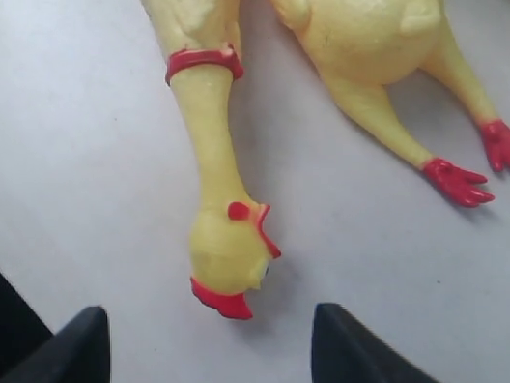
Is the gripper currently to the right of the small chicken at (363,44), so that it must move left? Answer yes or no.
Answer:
No.
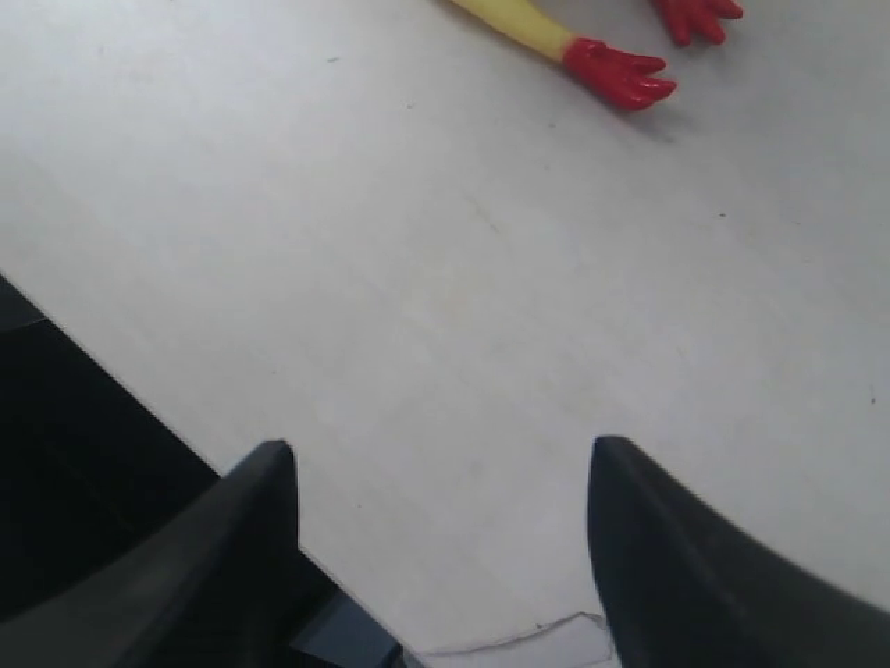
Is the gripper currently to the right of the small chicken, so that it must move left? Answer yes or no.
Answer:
No.
